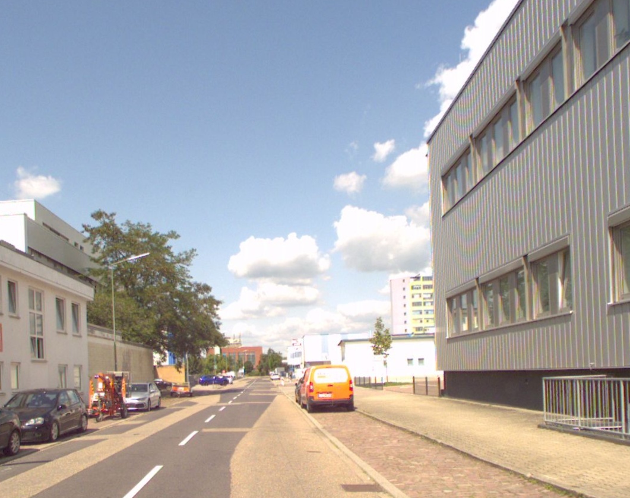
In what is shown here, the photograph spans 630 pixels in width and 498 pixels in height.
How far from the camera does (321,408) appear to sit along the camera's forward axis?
2391cm

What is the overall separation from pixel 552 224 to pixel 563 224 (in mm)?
502

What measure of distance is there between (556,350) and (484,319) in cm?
514

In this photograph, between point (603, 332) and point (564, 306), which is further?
point (564, 306)

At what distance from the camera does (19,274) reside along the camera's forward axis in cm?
2039

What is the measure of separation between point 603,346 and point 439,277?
12091mm

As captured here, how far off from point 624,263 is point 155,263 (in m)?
36.8

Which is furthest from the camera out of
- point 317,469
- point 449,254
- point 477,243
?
point 449,254

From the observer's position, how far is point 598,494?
6668 mm

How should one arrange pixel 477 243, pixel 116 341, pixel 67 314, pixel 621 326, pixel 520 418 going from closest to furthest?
pixel 621 326 → pixel 520 418 → pixel 477 243 → pixel 67 314 → pixel 116 341

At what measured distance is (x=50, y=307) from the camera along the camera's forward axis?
2390 centimetres

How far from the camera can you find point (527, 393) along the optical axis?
17.2 meters

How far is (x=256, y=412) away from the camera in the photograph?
22284 millimetres

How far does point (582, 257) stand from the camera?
14.2 m

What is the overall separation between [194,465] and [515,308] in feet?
38.0

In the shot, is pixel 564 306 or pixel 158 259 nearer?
pixel 564 306

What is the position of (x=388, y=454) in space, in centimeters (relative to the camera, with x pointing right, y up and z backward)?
(139, -387, -1080)

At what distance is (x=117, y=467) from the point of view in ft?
31.4

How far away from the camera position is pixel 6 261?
63.9ft

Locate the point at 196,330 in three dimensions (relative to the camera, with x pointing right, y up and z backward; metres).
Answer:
(-9.85, -6.44, -45.98)

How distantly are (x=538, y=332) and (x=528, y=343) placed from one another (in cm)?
76

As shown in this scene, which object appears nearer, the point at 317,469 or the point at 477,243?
the point at 317,469

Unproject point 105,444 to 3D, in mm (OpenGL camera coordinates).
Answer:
(-5399, -4847, -13589)
